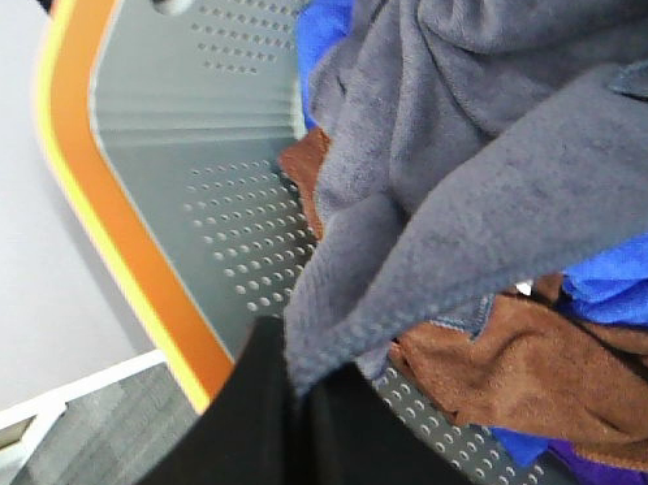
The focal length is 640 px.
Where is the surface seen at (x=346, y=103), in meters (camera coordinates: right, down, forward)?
(0.012, -0.070, 0.320)

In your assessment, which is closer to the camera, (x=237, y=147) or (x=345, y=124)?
(x=345, y=124)

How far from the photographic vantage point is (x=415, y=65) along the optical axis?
0.291 metres

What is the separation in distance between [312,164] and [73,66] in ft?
0.465

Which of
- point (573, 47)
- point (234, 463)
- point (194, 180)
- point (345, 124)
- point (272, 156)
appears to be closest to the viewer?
point (234, 463)

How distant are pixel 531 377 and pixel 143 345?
0.232 meters

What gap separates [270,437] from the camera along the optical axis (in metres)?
0.079

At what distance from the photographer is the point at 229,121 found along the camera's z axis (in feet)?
1.369

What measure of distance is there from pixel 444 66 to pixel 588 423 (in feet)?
0.583

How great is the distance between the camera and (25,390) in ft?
1.146

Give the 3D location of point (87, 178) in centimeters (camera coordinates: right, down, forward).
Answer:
(-12.1, -3.2, 32.1)

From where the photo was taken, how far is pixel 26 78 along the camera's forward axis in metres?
0.518

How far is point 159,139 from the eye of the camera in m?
0.375

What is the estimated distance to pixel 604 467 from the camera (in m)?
0.327

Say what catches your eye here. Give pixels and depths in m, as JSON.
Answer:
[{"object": "grey perforated basket", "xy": [224, 105], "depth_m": 0.406}, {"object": "grey-lavender towel", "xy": [496, 105], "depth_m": 0.281}]

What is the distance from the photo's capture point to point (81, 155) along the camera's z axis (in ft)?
1.076

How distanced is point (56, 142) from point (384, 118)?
0.168 m

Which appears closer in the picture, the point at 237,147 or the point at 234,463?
the point at 234,463
